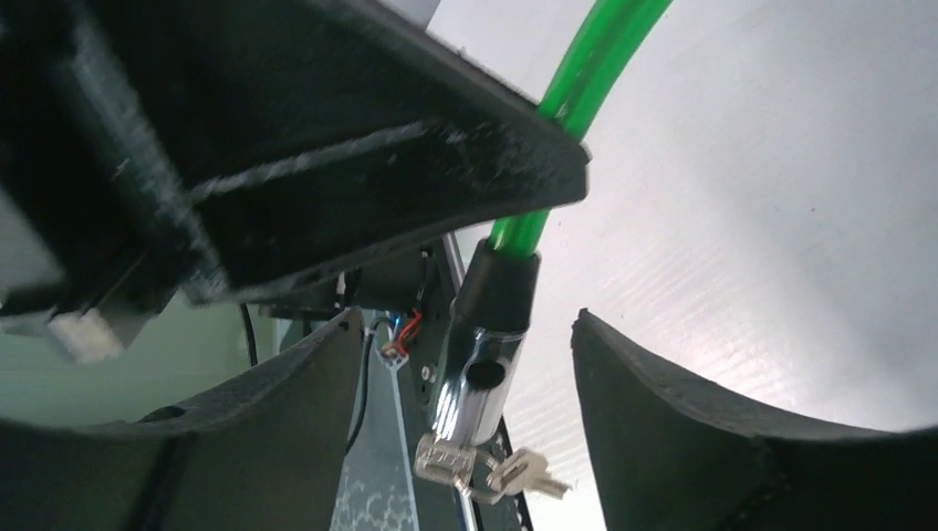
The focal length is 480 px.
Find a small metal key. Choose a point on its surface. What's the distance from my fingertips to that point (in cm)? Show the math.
Where the fingertips would meet: at (467, 320), depth ≈ 14.9 cm
Small metal key: at (522, 475), depth ≈ 15.1 cm
Forward = object depth - fingertip depth = 15.1 - 14.9 = 0.2 cm
Right of the fingertips ≈ 1.7 cm
Down from the fingertips ≈ 5.0 cm
Total distance = √(forward² + right² + down²) = √(0.2² + 1.7² + 5.0²) = 5.3 cm
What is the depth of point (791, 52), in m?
0.181
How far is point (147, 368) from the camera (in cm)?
134.4
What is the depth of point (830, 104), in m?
0.167
